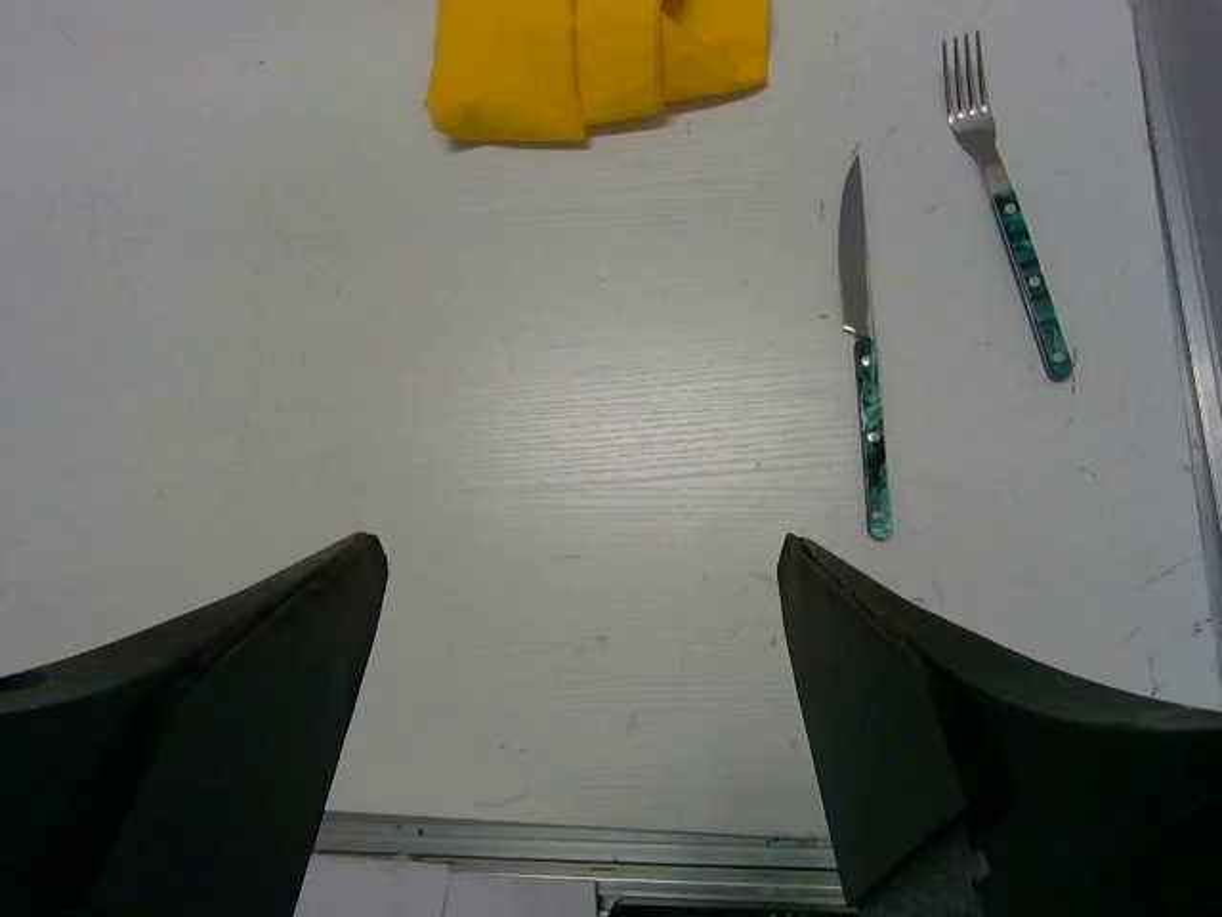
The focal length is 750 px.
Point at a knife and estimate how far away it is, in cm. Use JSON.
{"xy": [854, 258], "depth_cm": 45.2}
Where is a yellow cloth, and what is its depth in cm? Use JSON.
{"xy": [541, 71], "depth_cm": 48.5}
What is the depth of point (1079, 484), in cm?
41.0
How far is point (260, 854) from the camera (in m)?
0.099
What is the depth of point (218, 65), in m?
0.564
